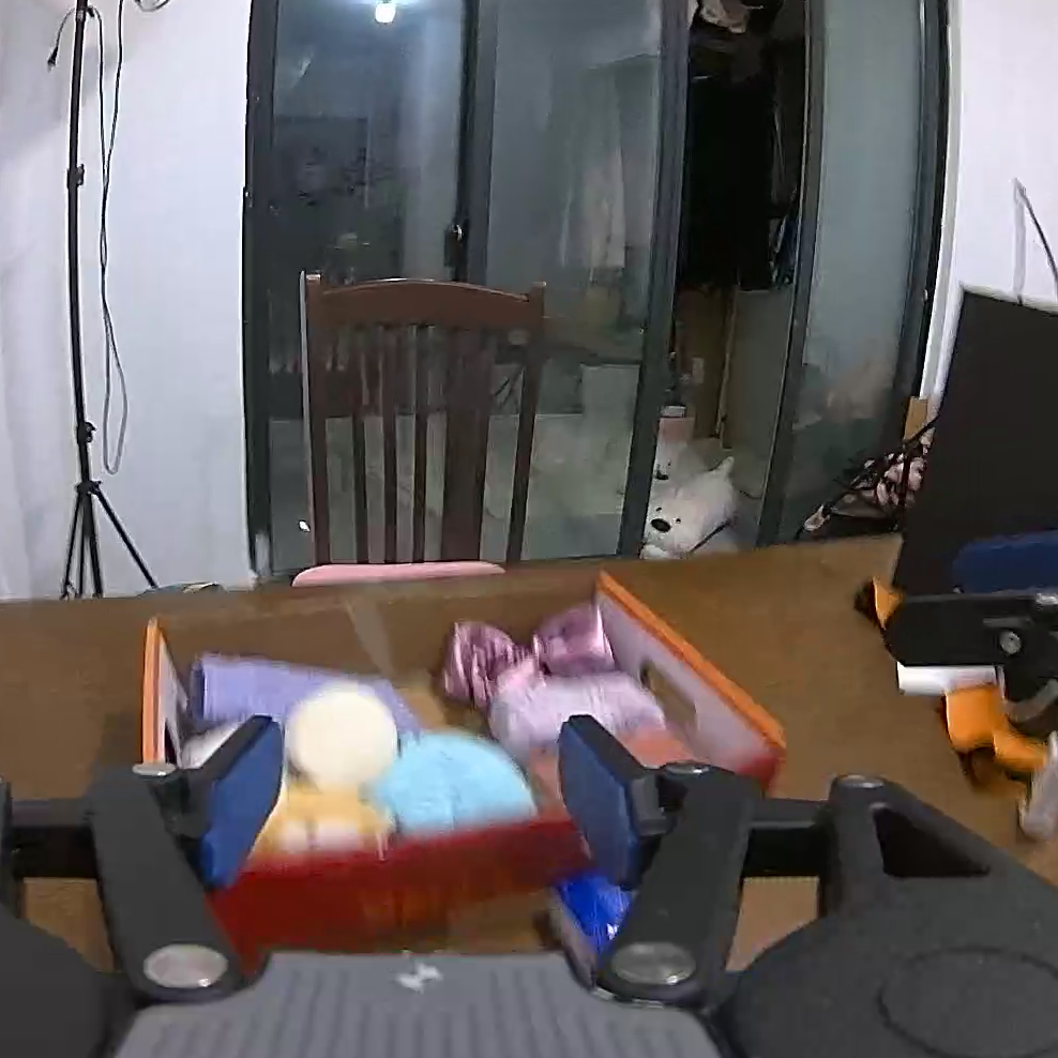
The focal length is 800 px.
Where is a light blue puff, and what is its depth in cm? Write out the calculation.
Position in the image: (454, 779)
Edges: (366, 793), (519, 767)
Apparent size = √((519 − 366)² + (793 − 767)²) = 155 px
Actual size ≈ 8.9 cm
Distance = focal length × actual size ÷ apparent size = 800 × 8.9 ÷ 155 = 45.9 cm
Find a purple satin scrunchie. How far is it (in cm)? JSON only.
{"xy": [524, 653], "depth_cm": 55.0}
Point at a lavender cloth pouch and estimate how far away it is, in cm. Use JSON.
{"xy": [256, 685], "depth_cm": 45.6}
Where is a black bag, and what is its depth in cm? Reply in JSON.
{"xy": [1048, 423], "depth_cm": 52.6}
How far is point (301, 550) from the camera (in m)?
2.259
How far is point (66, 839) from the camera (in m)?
0.088
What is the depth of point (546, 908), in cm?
37.9
